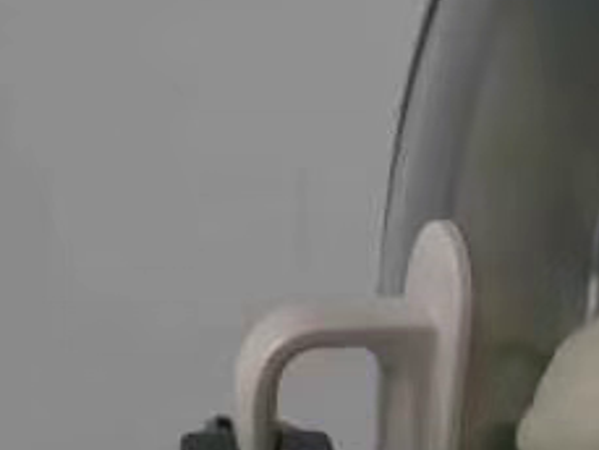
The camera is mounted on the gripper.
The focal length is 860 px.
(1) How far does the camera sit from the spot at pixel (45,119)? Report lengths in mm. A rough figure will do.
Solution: 471 millimetres
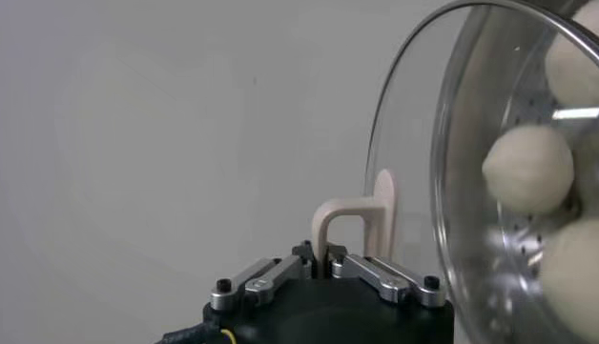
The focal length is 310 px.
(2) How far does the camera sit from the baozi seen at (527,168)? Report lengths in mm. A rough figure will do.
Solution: 250 millimetres
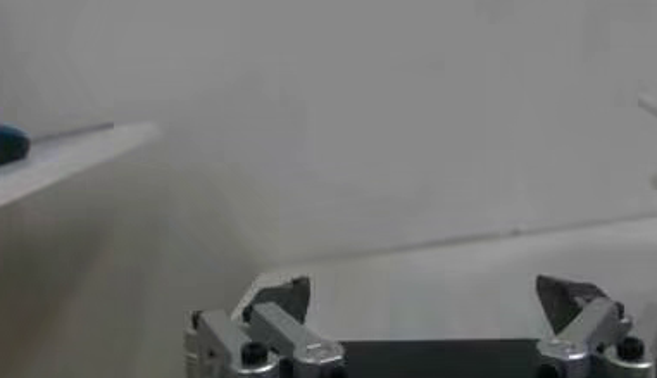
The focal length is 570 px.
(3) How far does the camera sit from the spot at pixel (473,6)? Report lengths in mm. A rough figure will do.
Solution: 609 millimetres
